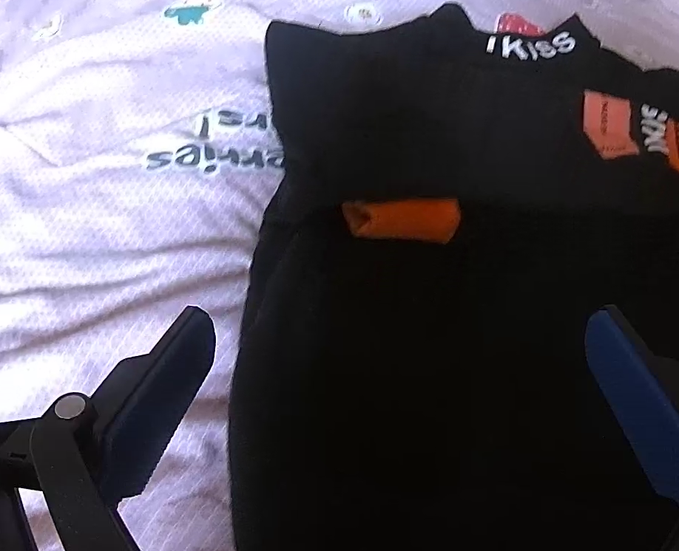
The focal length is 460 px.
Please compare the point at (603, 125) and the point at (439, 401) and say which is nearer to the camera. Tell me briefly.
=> Closer: the point at (439, 401)
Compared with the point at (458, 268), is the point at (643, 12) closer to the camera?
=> no
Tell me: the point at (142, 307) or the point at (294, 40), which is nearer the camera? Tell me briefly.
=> The point at (142, 307) is closer to the camera.
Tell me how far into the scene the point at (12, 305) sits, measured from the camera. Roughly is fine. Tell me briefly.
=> The camera is 8 inches from the point at (12, 305).
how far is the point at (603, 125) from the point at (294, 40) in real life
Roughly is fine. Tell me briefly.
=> They're about 9 inches apart.
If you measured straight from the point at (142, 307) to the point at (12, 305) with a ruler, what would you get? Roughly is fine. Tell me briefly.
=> ~3 inches
